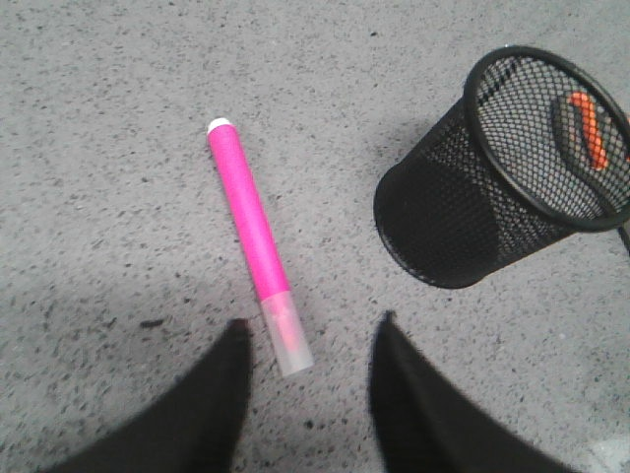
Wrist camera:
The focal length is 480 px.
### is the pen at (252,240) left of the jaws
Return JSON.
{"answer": true}

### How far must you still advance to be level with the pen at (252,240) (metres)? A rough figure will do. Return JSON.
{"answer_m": 0.12}

